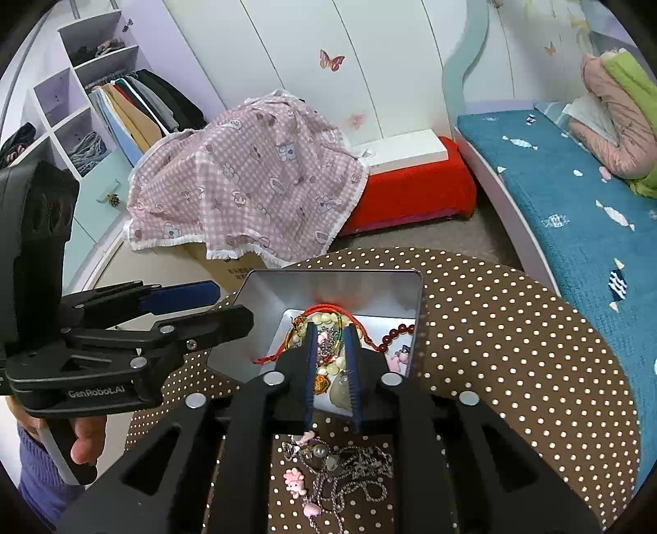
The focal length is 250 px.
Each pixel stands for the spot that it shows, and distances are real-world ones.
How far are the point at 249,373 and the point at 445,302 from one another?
18.0 cm

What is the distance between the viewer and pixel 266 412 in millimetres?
64

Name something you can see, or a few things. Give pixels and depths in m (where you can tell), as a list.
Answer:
- pink heart (312,510)
- pink bear-shaped charm (295,483): 0.135 m

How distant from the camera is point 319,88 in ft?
3.392

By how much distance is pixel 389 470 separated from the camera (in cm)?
12.7

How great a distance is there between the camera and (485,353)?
0.512 feet

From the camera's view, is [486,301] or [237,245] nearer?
[486,301]

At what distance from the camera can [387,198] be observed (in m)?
1.089

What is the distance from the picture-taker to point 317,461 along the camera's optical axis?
0.149m

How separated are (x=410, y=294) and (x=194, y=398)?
146mm

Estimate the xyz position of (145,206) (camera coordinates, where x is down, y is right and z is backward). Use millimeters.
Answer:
(-231, -695, -768)

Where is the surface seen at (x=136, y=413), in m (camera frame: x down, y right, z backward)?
(0.204, -0.267, -0.232)

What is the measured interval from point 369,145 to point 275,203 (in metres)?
0.663

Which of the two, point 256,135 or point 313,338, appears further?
point 256,135

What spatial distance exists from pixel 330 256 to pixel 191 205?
26.77 inches

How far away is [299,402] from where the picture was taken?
0.071 metres

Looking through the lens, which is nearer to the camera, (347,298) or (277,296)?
(347,298)

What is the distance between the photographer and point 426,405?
6.5 cm
